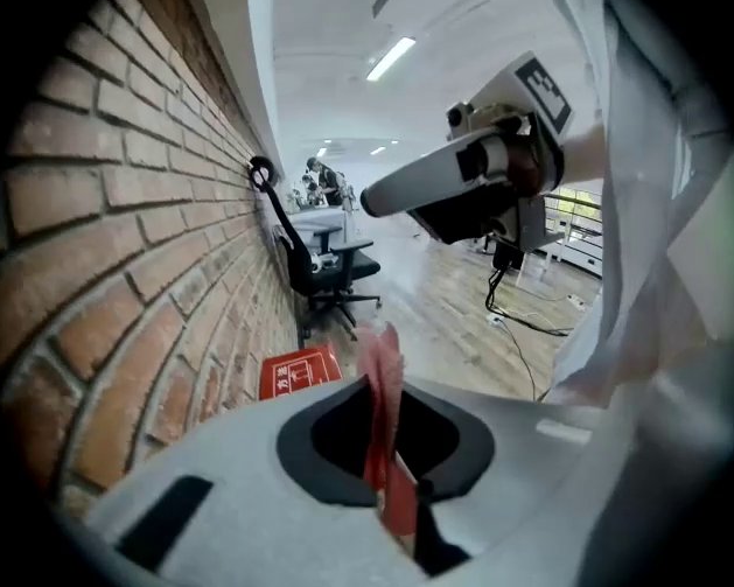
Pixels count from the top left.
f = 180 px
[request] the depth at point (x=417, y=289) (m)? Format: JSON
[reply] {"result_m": 1.692}
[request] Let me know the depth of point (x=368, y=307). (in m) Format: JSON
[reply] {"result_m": 1.534}
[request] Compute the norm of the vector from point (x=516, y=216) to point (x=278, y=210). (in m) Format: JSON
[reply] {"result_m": 0.919}
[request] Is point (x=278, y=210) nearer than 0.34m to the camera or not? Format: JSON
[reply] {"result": false}
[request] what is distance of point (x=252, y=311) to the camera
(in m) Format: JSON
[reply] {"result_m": 0.509}
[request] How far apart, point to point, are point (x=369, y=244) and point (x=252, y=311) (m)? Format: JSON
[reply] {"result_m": 0.670}
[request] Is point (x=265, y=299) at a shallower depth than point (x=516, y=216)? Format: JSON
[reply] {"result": false}
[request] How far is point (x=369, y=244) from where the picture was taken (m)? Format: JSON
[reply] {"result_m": 0.952}
